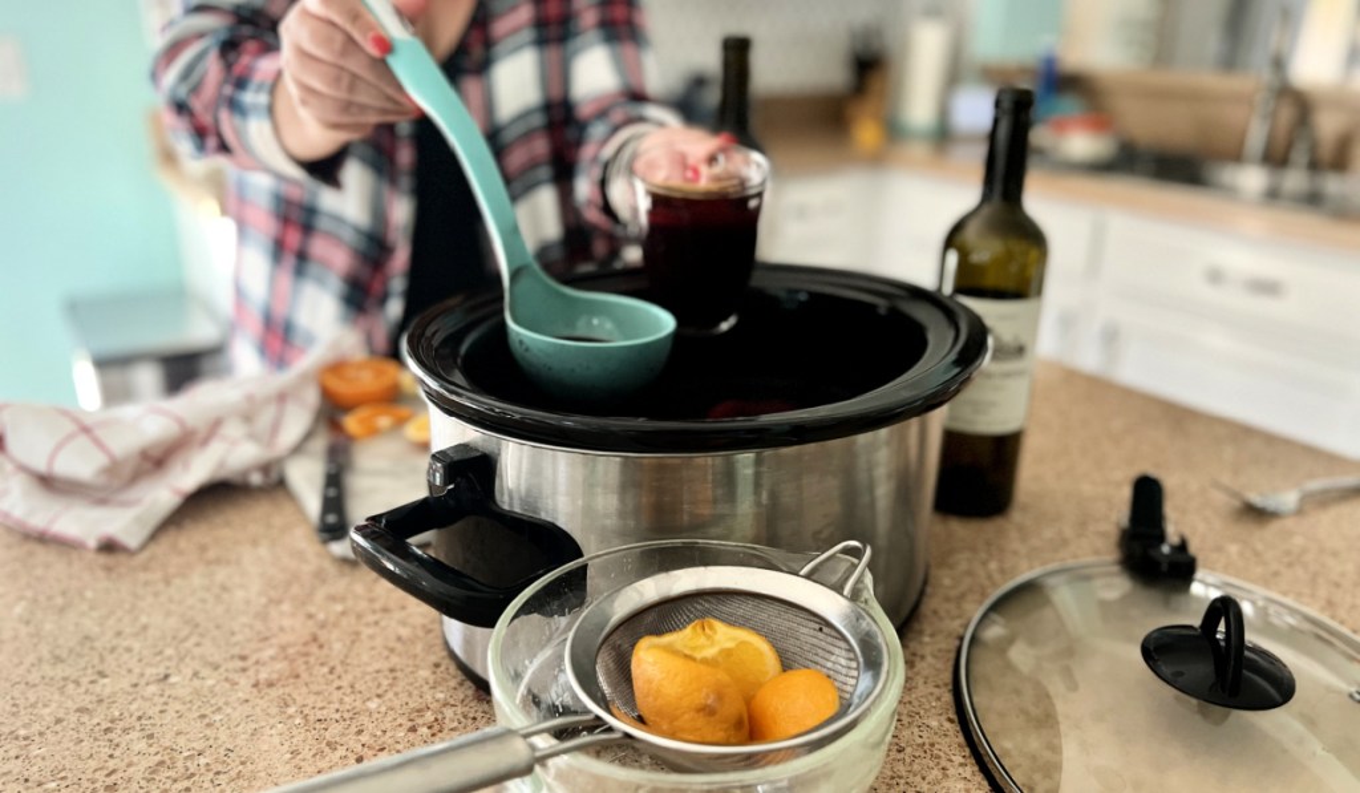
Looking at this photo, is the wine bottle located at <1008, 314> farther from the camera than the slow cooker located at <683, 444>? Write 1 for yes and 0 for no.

1

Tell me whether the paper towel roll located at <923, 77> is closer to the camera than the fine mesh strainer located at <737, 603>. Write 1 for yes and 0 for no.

0

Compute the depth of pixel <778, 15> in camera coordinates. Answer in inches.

118.4

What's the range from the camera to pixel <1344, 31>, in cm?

236.3

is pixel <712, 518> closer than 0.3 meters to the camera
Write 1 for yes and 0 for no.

0

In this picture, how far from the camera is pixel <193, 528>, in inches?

36.1

